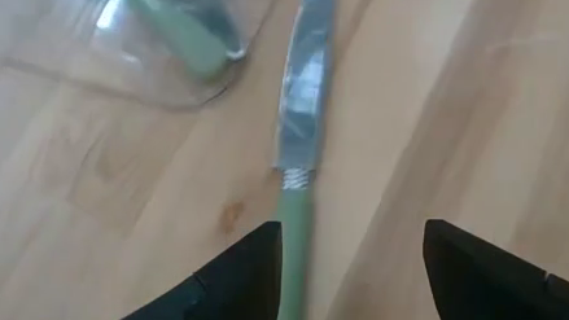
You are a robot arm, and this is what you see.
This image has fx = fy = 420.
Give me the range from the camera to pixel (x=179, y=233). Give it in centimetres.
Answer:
Roughly 16.7cm from the viewpoint.
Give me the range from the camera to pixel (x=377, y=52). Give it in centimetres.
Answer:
Roughly 16.9cm from the viewpoint.
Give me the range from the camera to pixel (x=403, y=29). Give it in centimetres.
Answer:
Roughly 16.9cm from the viewpoint.
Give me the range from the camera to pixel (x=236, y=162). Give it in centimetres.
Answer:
Roughly 17.0cm from the viewpoint.
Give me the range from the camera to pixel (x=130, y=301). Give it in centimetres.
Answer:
Roughly 16.3cm from the viewpoint.
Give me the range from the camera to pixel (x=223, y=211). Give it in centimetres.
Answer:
Roughly 16.4cm from the viewpoint.
